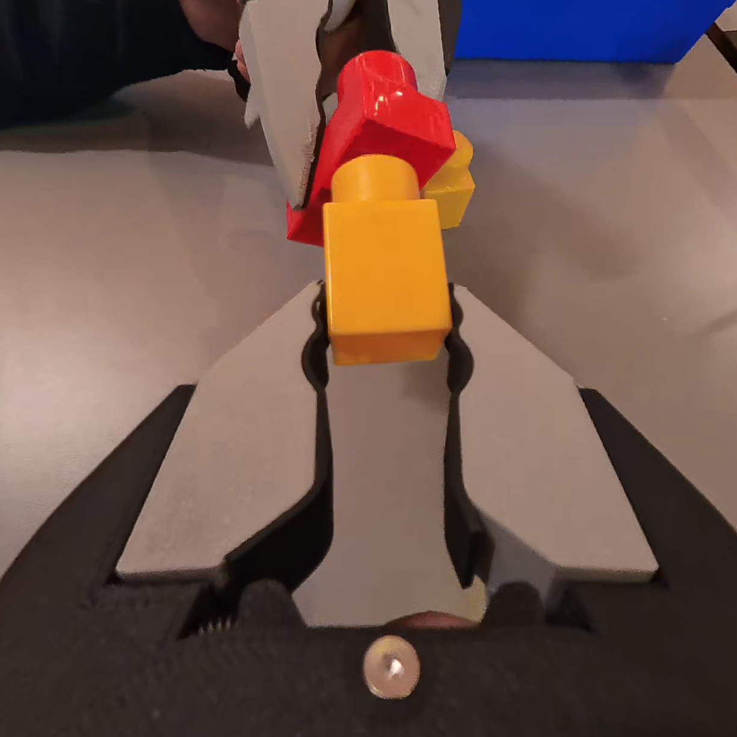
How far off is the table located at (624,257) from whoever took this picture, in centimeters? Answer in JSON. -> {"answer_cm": 31}
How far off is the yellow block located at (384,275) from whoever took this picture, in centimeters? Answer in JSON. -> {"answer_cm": 12}
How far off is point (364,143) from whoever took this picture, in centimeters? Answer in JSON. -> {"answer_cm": 14}
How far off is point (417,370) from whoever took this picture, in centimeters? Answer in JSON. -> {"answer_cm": 27}
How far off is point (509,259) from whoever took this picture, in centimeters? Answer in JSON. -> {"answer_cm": 30}
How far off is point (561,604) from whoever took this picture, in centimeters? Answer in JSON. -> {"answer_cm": 6}
